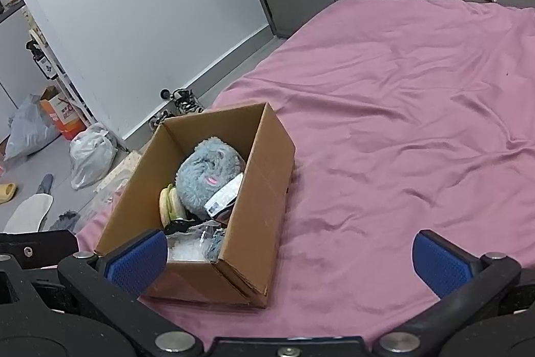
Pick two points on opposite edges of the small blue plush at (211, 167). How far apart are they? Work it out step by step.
Actual span ≈ 8.4 cm
Opposite edges: (184, 206), (228, 144)
Span in the image = √((228 - 184)² + (206 - 144)²) = 76 px
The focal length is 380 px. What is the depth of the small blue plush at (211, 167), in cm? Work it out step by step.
Depth = focal length · actual span / span in the image = 380 · 8.4 / 76 = 42.0 cm
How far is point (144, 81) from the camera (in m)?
1.505
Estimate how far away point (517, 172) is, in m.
0.326
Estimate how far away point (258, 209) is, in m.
0.344
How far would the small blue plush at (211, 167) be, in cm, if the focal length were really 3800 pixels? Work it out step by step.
Depth = focal length · actual span / span in the image = 3800 · 8.4 / 76 = 420.0 cm
